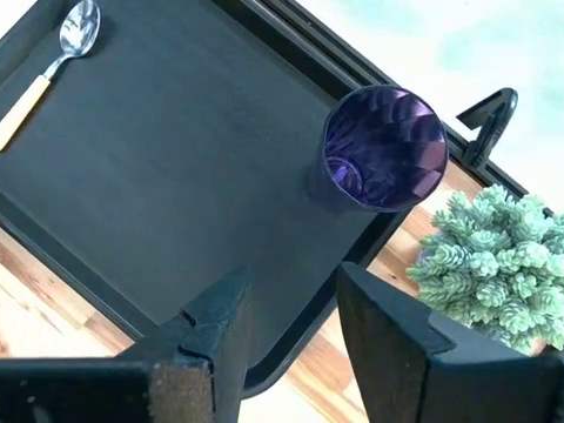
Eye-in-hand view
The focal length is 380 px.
Suppose the plant gets bumped leftward in the photo. Does that move it toward the centre?
yes
Trimming the picture from its right side, which would disappear sooner: the plant or the purple cup?
the plant
Swiping the purple cup toward the gripper: right or left, from the camera's view?
left
If you crop this photo a little at a time from the top edge, which of the plant or the purple cup gets cut off first?
the purple cup
